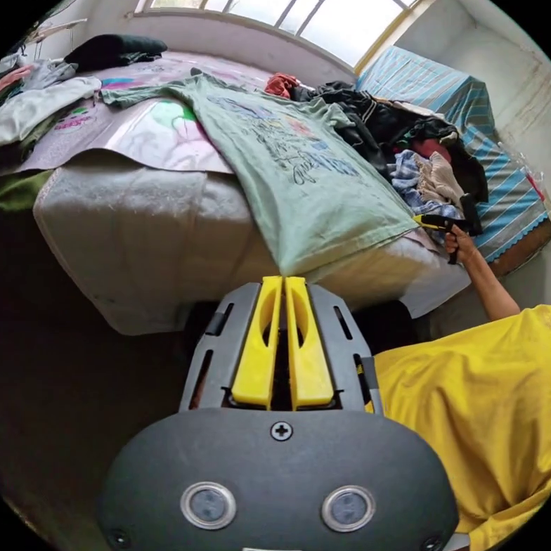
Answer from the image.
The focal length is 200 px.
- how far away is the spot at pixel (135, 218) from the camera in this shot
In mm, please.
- The camera is 198 mm from the spot at pixel (135, 218).
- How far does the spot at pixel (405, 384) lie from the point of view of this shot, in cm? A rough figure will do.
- I'd estimate 32 cm.
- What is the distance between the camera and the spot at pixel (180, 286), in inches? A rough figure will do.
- It's 14 in away.
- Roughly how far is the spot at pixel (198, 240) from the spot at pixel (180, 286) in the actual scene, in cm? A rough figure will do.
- Around 14 cm, point to point.
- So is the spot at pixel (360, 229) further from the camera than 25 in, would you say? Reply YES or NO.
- NO.
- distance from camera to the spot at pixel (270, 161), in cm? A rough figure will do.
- The depth is 33 cm.
